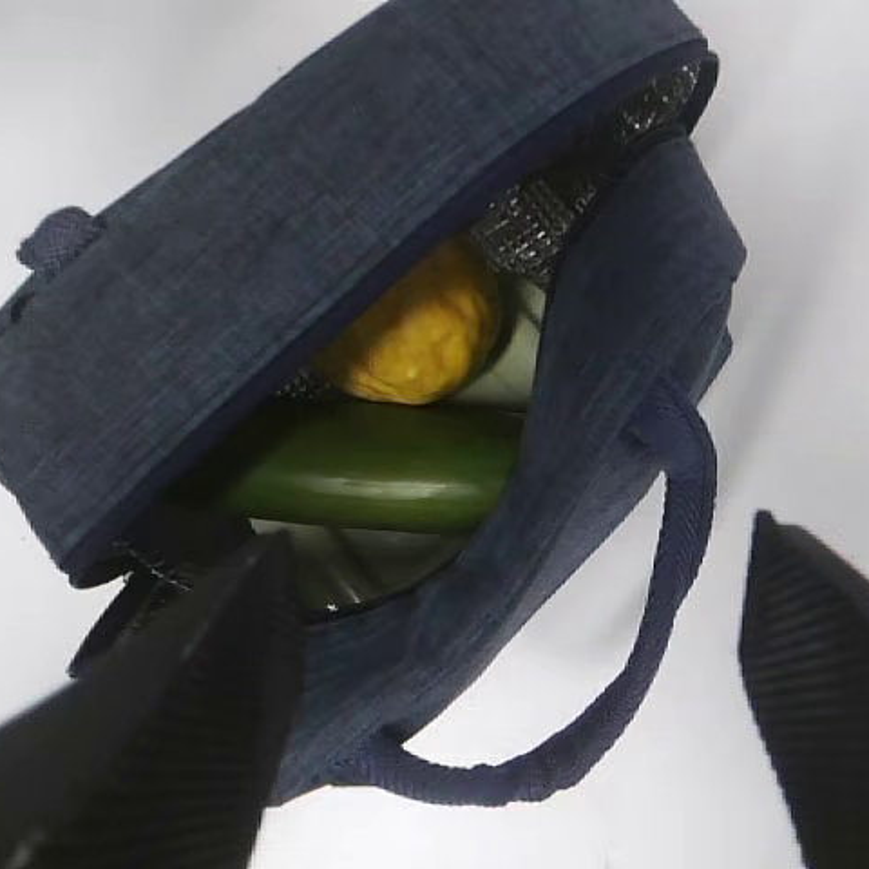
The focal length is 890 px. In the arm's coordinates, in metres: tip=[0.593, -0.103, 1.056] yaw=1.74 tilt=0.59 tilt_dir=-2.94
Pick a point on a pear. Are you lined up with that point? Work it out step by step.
Pear: pixel (415, 334)
Going straight down, the gripper lands at: (522, 571)
Offset right in the image ≈ -0.033 m
Offset up in the image ≈ 0.070 m
Image right, in the arm's axes = (cos(yaw), sin(yaw)) = (cos(1.74), sin(1.74)) = (-0.168, 0.986)
Image up, in the arm's axes = (-sin(yaw), cos(yaw)) = (-0.986, -0.168)
Move = offset right × image right + offset up × image up = -0.033 × (-0.168, 0.986) + 0.070 × (-0.986, -0.168) = (-0.063, -0.044) m
Target = tip + move = (0.593, -0.103) + (-0.063, -0.044) = (0.530, -0.147) m
Length of the move = √((-0.063)² + (-0.044)²) = 0.077 m
Lined up (within 0.02 m)? 0.077 ≥ 0.02, so no
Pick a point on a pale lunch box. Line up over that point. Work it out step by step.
Pale lunch box: pixel (350, 563)
Going straight down, the gripper lands at: (522, 571)
Offset right in the image ≈ -0.057 m
Offset up in the image ≈ 0.001 m
Image right, in the arm's axes = (cos(yaw), sin(yaw)) = (cos(1.74), sin(1.74)) = (-0.168, 0.986)
Image up, in the arm's axes = (-sin(yaw), cos(yaw)) = (-0.986, -0.168)
Move = offset right × image right + offset up × image up = -0.057 × (-0.168, 0.986) + 0.001 × (-0.986, -0.168) = (0.009, -0.056) m
Target = tip + move = (0.593, -0.103) + (0.009, -0.056) = (0.602, -0.159) m
Length of the move = √(0.009² + (-0.056)²) = 0.057 m
Lined up to begin with (within 0.02 m)? 0.057 ≥ 0.02, so no
